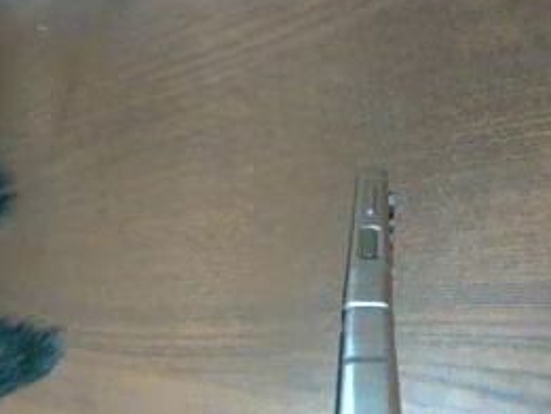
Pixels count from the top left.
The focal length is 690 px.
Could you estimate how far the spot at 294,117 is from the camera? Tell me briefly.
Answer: Estimated at 36.0 centimetres.
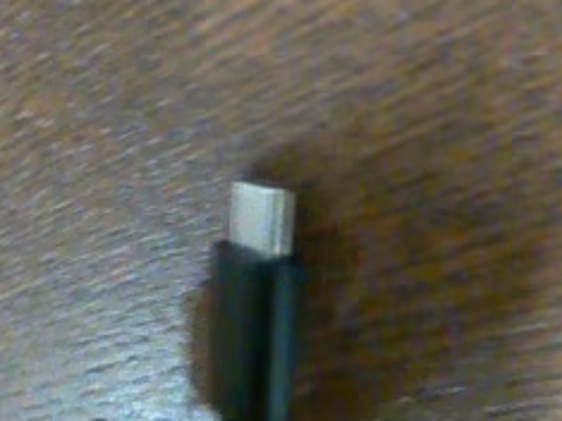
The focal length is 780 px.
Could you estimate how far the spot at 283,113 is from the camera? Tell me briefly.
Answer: Estimated at 8.4 centimetres.
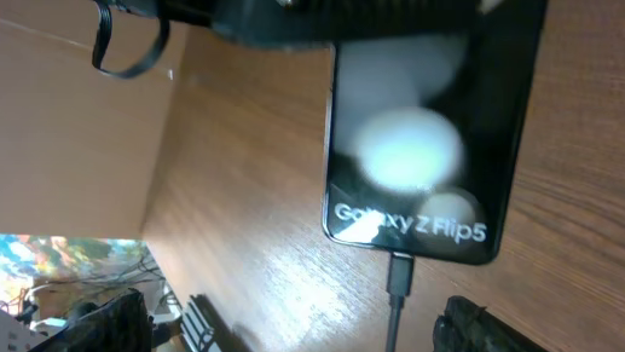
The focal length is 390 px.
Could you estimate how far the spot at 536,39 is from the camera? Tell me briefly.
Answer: Estimated at 13.0 centimetres.
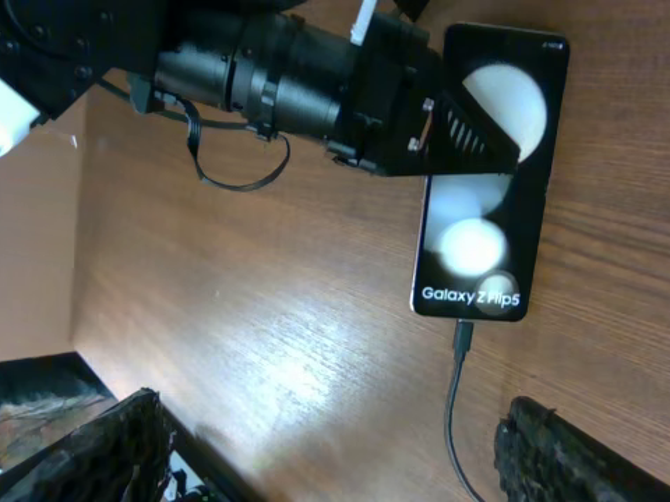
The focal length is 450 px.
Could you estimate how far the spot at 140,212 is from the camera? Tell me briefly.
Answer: Estimated at 64.7 centimetres.
